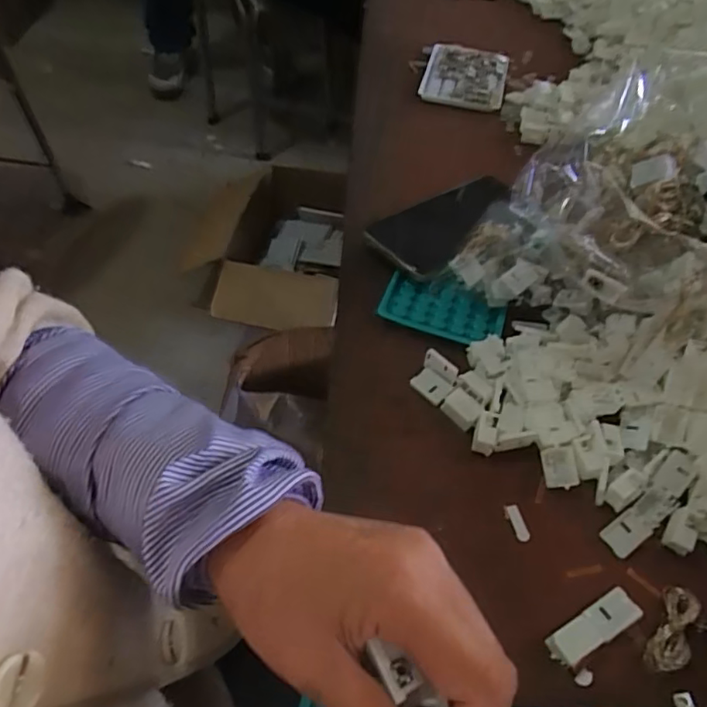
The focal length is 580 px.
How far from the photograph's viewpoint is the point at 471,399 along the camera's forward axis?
1.328 feet

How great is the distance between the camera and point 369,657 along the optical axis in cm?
20.5

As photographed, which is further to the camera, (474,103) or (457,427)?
(474,103)

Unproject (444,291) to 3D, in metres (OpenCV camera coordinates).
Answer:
(0.074, -0.050, 0.473)

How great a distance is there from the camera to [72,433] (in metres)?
0.287

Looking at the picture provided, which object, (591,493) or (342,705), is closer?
(342,705)

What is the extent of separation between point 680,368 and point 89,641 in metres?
0.385

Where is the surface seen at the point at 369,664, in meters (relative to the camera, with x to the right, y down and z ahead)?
(0.006, 0.112, 0.205)

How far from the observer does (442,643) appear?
0.625ft

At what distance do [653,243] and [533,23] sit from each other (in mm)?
592

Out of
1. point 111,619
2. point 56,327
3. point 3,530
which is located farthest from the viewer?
point 56,327

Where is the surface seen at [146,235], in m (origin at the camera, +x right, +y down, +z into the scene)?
(-0.631, -0.357, 1.824)

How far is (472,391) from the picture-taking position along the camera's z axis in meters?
0.408

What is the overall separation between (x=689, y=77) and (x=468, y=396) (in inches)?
17.17

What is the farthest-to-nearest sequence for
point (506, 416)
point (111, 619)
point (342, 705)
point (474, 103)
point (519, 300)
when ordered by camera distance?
1. point (474, 103)
2. point (519, 300)
3. point (506, 416)
4. point (111, 619)
5. point (342, 705)

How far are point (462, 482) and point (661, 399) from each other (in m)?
0.147

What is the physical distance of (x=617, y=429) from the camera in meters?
0.391

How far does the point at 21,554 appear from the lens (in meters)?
0.227

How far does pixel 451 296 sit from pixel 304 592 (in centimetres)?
31.0

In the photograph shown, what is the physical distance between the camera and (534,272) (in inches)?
17.65

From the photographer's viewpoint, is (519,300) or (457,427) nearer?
(457,427)

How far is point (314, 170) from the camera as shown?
162.5 centimetres

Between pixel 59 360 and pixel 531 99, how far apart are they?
57.8 cm
